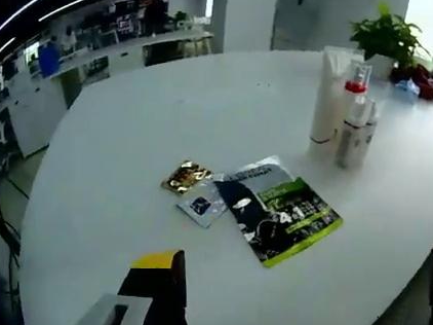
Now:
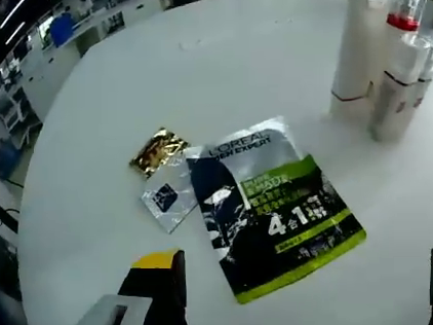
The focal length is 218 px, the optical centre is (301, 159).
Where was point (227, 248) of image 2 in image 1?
[252, 233]
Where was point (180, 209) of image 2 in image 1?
[213, 212]
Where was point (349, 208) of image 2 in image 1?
[330, 206]
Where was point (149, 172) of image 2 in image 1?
[181, 190]
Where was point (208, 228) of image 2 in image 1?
[238, 222]
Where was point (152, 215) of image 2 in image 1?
[190, 217]
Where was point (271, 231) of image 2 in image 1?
[282, 221]
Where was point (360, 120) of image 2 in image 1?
[330, 155]
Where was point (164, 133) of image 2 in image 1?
[190, 164]
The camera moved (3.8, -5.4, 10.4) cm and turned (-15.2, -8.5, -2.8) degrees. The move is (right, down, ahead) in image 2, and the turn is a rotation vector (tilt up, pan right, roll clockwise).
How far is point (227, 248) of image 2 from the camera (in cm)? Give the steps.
Same point in image 1: (252, 233)
Lens distortion: too large to triangulate
Estimated depth ≈ 15.9 cm
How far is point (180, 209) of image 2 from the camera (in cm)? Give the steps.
Same point in image 1: (213, 212)
Lens distortion: too large to triangulate
Estimated depth ≈ 17.4 cm
